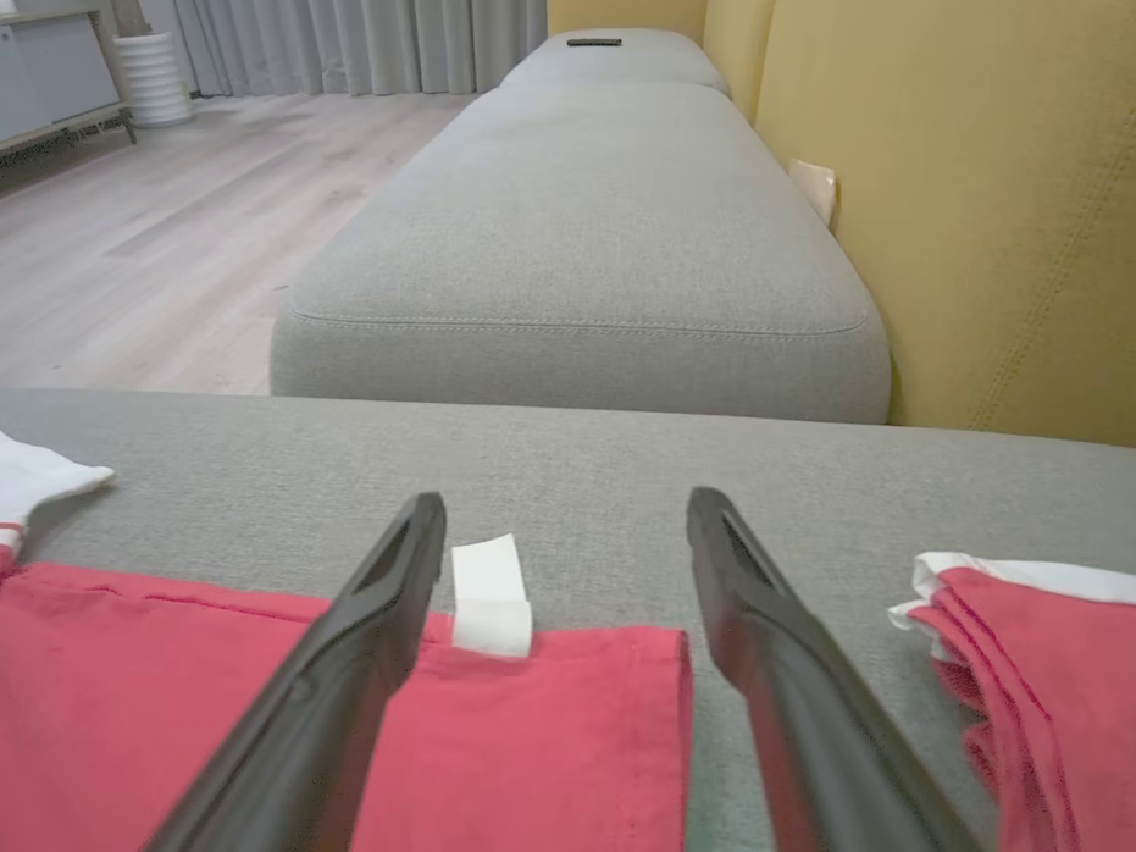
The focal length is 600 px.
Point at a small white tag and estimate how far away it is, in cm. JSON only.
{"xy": [493, 621], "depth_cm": 20.9}
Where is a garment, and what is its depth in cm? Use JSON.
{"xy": [11, 703], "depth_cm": 18.6}
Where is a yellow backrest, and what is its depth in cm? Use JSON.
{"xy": [1069, 127], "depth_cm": 35.7}
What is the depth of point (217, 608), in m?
0.217
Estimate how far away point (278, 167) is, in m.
2.143
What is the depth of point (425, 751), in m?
0.173
